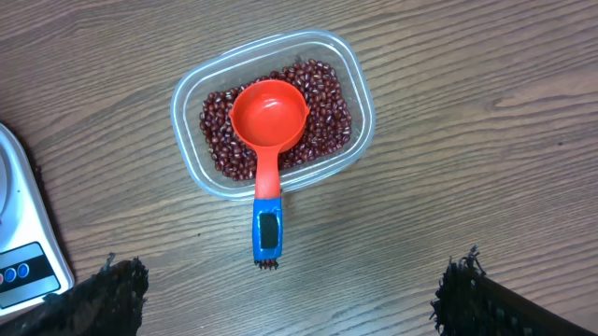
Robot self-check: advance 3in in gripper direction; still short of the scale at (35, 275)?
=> Yep
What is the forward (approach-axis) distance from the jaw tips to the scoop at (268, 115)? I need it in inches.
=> 8in
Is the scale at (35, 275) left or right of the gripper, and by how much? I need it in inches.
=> 11in to the left
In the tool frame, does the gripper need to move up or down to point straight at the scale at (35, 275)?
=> Down
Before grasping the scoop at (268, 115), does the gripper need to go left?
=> Yep
